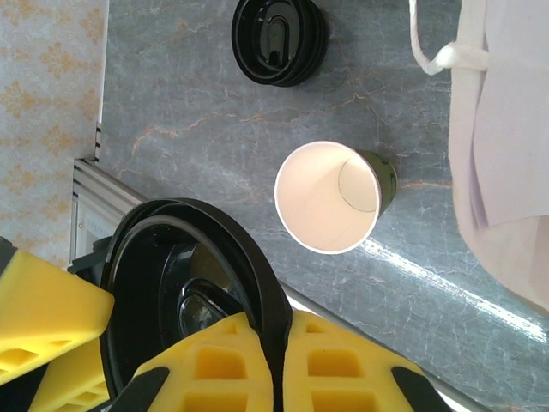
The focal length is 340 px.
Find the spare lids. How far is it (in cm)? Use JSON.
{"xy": [278, 41], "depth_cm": 32.6}
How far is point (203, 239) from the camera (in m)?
0.10
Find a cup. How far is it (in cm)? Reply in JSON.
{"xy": [330, 196], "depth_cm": 34.4}
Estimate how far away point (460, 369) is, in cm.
33.1
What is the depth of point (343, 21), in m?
0.33
